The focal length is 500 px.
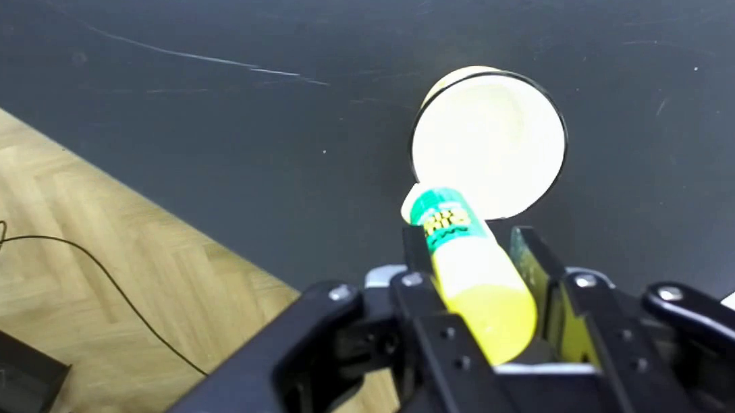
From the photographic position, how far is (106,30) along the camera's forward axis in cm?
39.2

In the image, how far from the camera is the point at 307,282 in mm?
458

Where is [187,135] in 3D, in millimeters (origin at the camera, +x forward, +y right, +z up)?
(417, -149, 59)

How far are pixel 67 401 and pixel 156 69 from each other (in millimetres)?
1641

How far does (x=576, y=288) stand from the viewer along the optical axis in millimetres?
122

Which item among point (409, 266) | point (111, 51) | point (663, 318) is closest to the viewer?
point (663, 318)

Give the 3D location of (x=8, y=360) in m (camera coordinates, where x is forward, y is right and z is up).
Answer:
(1.504, -1.062, -0.455)

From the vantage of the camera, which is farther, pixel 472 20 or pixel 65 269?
pixel 65 269

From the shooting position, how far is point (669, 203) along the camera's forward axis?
15.33 inches

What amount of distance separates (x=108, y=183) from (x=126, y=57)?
1.022 meters

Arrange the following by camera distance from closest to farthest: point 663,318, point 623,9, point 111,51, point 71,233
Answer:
point 663,318, point 623,9, point 111,51, point 71,233

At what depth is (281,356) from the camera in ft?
0.318

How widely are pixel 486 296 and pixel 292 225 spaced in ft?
1.031

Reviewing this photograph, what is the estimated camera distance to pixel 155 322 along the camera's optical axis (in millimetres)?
1457

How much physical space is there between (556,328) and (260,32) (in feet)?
1.065

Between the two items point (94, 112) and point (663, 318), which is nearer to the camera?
point (663, 318)

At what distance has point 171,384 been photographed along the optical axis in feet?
5.093

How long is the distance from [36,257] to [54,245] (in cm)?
7.7

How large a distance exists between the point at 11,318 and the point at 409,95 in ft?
5.364

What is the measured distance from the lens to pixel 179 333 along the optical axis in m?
1.462

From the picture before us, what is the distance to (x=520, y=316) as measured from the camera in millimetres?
139

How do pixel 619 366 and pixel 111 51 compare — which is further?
pixel 111 51

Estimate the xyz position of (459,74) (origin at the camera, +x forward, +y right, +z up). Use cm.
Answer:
(36.5, 6.8, 9.8)
